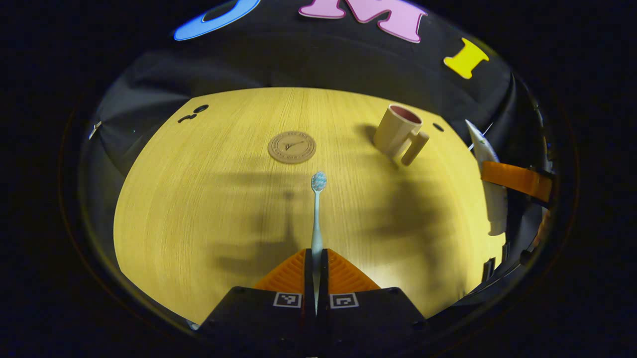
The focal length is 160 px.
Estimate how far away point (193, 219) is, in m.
0.184
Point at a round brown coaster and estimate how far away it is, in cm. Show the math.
Position in the image: (291, 147)
Edges: (267, 147), (316, 147)
Apparent span = 316 − 267 = 49 px
True span ≈ 9.1 cm
Depth = focal length × true span ÷ apparent span = 160 × 9.1 ÷ 49 = 29.7 cm
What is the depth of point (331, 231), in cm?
20.3
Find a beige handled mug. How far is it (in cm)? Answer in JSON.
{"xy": [398, 133], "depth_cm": 25.4}
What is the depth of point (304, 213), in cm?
21.6
